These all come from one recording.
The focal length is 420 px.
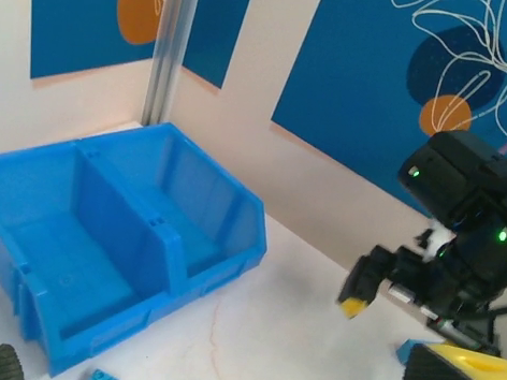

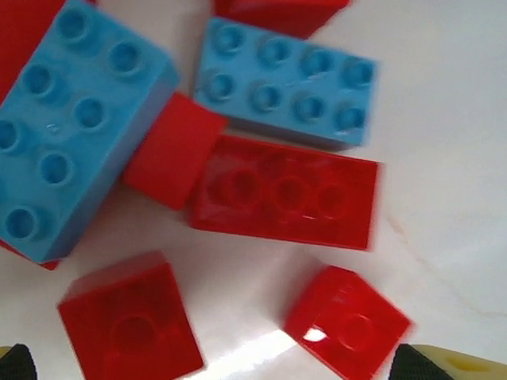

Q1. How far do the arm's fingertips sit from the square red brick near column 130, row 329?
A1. 0.031 m

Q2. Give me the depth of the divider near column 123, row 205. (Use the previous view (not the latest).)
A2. 0.487 m

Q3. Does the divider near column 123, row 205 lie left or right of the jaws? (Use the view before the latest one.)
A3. left

